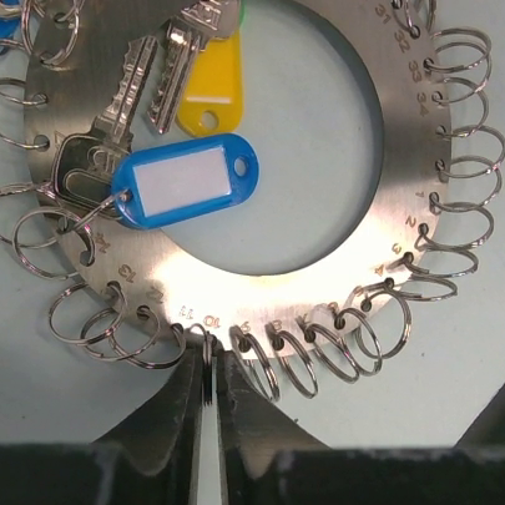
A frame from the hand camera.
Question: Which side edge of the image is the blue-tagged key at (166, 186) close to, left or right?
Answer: left

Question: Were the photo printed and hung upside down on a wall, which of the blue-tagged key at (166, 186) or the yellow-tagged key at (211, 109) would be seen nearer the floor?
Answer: the yellow-tagged key

